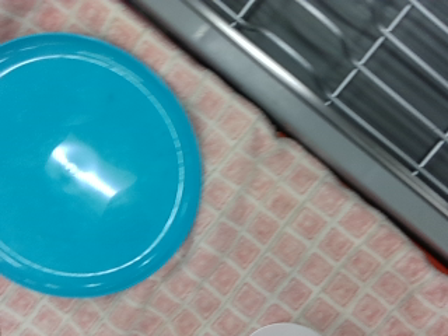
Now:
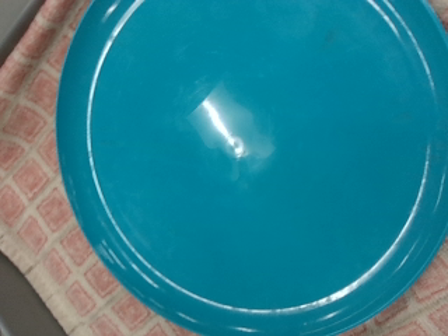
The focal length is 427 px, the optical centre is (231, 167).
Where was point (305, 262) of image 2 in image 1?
[131, 231]
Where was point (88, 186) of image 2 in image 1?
out of view
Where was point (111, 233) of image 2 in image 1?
out of view
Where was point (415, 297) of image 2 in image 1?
[195, 233]
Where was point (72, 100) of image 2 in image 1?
out of view
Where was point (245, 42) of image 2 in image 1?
[63, 103]
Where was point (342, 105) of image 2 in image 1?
[130, 132]
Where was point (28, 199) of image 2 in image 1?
out of view
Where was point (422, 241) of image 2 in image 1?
[189, 200]
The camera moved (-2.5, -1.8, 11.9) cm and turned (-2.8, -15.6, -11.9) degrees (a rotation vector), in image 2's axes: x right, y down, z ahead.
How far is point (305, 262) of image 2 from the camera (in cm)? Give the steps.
Same point in image 1: (131, 231)
Lens distortion: small
With the camera's turn undone = (131, 231) rotated by (2.8, 15.6, 11.9) degrees = (240, 199)
Parallax in x = 240 - 305 = -65 px
Pixels from centre = 240 - 231 = 9 px
Depth = (focal length · move right - pixels from centre · move ahead) / parallax = (427 · (-2.5) - 9 · 11.9) / (-65) = (-1067.5 - 107.1) / (-65) = -1174.6 / (-65) = 18.1 cm
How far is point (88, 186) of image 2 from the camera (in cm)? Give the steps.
Same point in image 1: out of view, so can't triangulate
Depth ≈ 21.2 cm
